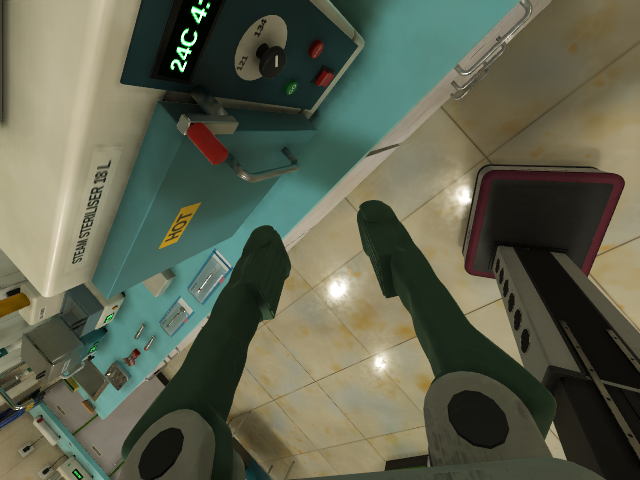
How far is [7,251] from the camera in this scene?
328 millimetres

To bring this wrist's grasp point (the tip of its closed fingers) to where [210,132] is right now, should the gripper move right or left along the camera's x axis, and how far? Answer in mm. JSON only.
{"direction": "left", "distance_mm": 83}

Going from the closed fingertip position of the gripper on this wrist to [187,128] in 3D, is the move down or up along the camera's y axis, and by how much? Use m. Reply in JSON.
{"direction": "up", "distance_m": 0.082}

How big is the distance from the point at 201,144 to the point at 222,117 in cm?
4.4

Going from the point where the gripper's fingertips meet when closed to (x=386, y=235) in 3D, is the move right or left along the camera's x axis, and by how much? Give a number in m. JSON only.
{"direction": "right", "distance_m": 0.025}

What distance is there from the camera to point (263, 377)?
236.0 cm

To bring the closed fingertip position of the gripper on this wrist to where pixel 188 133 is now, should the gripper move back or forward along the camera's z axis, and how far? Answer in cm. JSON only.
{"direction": "forward", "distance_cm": 6.2}

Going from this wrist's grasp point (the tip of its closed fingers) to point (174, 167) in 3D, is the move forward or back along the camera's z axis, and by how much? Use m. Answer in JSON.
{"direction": "forward", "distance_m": 0.106}

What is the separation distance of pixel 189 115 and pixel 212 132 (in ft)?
0.084

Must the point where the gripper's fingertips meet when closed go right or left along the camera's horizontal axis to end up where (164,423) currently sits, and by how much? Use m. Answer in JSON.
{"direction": "left", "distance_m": 0.037}

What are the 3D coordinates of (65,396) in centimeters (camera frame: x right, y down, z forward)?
(-239.1, 147.0, 251.6)

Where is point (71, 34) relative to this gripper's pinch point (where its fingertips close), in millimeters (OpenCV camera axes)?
(-149, -122, 24)

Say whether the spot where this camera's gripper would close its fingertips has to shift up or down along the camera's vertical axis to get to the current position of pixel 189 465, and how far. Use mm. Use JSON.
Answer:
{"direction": "down", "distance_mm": 45}

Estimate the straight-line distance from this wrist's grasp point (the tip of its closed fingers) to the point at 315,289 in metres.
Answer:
1.666

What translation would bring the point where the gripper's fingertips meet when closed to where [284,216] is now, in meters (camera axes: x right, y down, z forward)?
(-0.080, -0.052, 0.458)

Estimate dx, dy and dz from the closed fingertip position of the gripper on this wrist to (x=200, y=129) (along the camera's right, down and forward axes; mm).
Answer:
(-88, -81, 60)

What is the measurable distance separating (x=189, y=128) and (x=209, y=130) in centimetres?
1.4

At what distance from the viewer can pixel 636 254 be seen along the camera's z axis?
1050 millimetres

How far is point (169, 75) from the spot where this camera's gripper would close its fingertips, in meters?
0.182

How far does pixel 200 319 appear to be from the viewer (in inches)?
34.26
